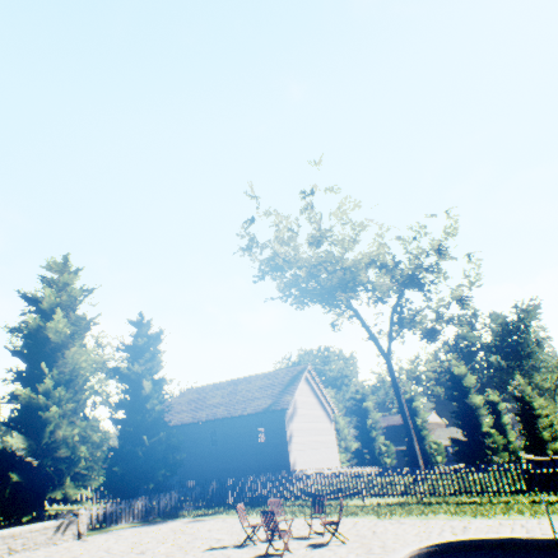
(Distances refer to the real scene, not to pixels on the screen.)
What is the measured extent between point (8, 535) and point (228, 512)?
9.87 meters

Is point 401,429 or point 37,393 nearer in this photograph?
point 37,393

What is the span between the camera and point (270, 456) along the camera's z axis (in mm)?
33282

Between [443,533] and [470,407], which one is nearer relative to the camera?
[443,533]

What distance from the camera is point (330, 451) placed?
39.4 meters

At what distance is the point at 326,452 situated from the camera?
3864 cm

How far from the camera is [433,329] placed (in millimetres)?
30493

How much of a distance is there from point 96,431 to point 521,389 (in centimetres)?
4148

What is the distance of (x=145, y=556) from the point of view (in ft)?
37.3

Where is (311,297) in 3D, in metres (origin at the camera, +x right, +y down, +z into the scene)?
(2.58, 1.86, 35.77)

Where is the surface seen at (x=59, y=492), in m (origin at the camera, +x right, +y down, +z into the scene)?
(-9.58, 9.37, 16.29)

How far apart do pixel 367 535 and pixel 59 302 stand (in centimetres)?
1747

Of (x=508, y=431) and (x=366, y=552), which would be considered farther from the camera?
(x=508, y=431)

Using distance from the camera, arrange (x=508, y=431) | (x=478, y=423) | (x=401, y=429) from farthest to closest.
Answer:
(x=401, y=429) → (x=508, y=431) → (x=478, y=423)

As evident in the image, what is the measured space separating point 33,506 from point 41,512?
4.78 ft

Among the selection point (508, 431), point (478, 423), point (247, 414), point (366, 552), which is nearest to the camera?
point (366, 552)

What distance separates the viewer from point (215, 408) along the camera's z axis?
126 ft

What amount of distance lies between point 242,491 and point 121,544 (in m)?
10.3

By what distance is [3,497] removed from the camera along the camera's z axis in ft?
51.8

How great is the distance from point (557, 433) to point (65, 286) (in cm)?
6212

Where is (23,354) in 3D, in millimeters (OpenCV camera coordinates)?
(-12787, 3890, 18844)

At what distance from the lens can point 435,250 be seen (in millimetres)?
34826

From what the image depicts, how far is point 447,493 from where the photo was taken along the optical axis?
59.6 feet
